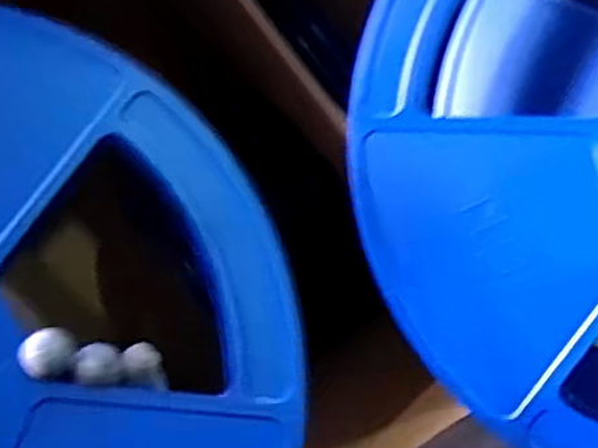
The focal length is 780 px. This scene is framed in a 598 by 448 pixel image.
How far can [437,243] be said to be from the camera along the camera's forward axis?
383 mm

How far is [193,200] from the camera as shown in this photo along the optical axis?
1.115 feet

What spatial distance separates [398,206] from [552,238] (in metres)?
0.07

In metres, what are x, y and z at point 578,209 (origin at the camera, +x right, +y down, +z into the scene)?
(0.121, -0.007, 0.357)

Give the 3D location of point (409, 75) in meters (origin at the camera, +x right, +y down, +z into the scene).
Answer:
(0.053, -0.072, 0.383)

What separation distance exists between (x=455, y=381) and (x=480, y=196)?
0.289 feet

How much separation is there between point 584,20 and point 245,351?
0.24 m

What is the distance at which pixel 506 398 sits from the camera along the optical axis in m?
0.37

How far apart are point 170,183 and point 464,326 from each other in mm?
155

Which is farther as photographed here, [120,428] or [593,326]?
[593,326]

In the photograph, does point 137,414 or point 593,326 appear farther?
point 593,326

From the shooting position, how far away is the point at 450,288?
382mm

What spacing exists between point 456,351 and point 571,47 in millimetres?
163

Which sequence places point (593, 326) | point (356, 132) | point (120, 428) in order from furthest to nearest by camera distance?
point (356, 132) → point (593, 326) → point (120, 428)

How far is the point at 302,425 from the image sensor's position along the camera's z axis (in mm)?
331

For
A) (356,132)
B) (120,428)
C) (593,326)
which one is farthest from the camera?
(356,132)

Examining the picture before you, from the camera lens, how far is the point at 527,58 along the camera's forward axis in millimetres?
419

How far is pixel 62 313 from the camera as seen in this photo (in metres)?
1.05

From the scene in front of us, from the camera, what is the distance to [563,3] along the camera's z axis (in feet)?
1.36

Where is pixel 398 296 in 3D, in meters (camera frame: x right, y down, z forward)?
(0.048, 0.035, 0.390)

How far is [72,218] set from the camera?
1.08 meters

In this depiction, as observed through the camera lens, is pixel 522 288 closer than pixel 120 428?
No

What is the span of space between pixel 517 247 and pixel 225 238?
0.14m
